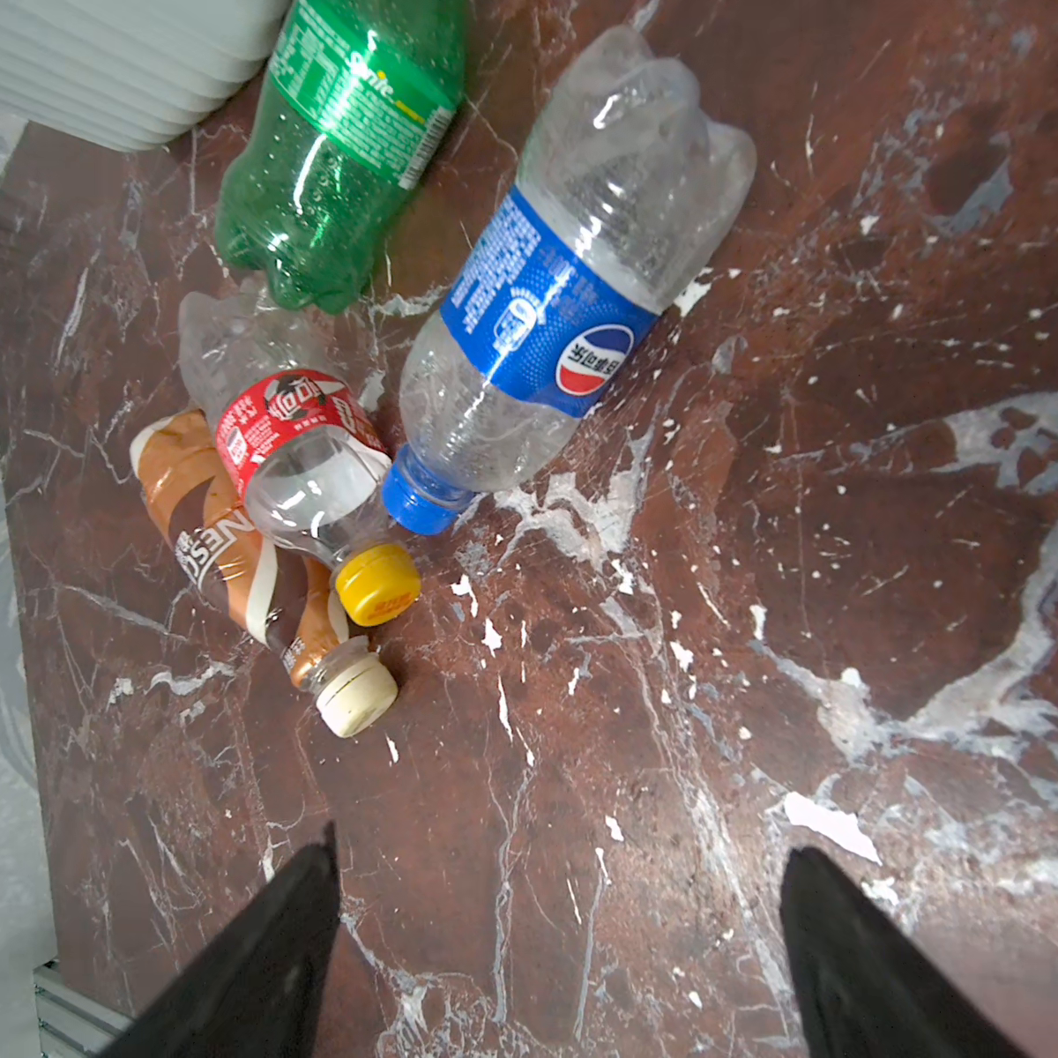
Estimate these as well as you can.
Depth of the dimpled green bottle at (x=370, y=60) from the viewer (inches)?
Close to 8.0 in.
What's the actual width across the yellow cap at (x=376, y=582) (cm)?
About 2.9 cm.
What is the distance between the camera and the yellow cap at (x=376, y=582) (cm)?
22.3 cm, roughly.
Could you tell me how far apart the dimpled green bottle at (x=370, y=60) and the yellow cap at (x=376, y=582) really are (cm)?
16.9 cm or so.
